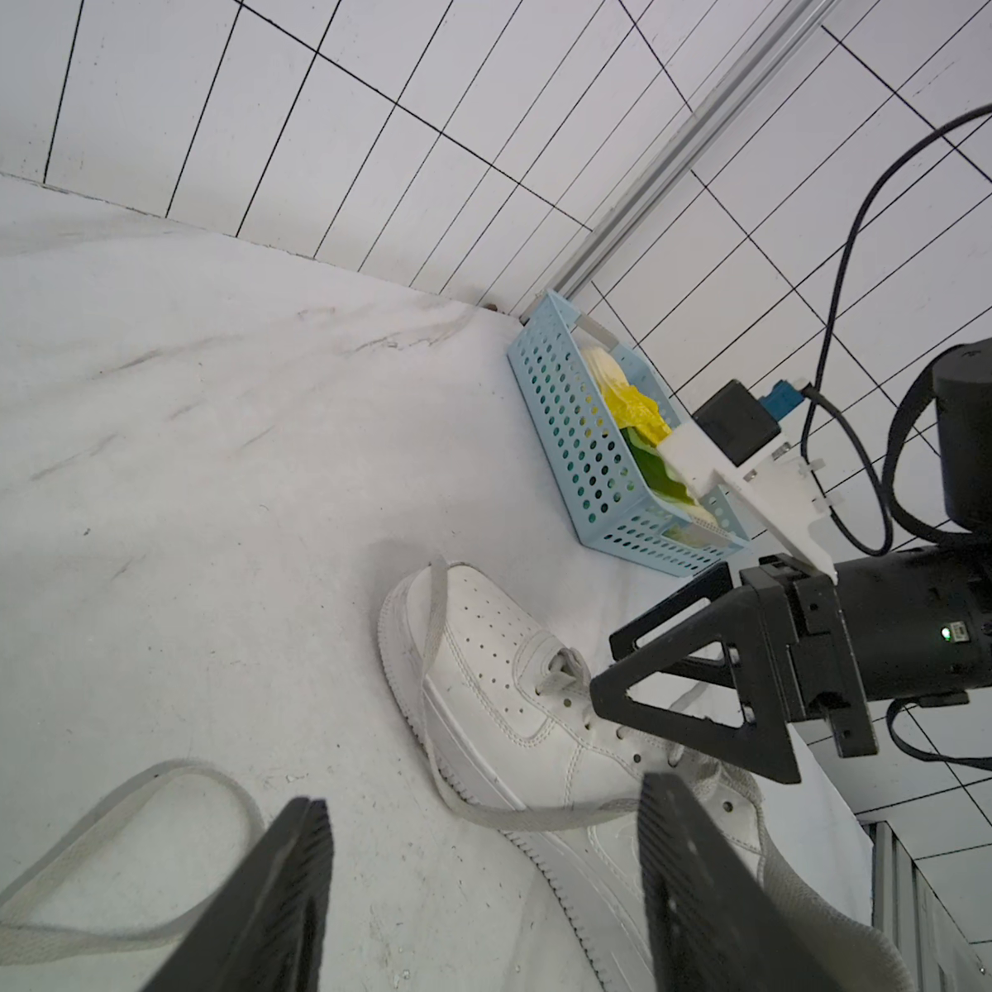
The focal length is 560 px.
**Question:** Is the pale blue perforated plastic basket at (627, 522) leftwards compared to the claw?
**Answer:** no

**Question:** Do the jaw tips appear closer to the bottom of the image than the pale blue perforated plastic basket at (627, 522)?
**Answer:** Yes.

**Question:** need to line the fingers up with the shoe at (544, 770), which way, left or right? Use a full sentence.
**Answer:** To line up with the shoe at (544, 770), the gripper must shift right.

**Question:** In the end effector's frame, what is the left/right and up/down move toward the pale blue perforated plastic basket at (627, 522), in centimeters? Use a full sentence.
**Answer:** To line the gripper up with the pale blue perforated plastic basket at (627, 522) in its own frame, it should move 15.1 centimeters right and 14.7 centimeters down.

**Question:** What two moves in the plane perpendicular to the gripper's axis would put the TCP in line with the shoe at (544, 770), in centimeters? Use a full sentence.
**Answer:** The in-plane displacement from the gripper axis to the shoe at (544, 770) amounts to 4.2 centimeters right and 13.3 centimeters down.

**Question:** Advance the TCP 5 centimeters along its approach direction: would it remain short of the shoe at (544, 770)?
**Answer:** yes

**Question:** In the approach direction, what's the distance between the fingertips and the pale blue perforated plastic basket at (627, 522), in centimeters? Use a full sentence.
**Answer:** For the fingertips to be even with the pale blue perforated plastic basket at (627, 522), the arm must advance 36.1 centimeters.

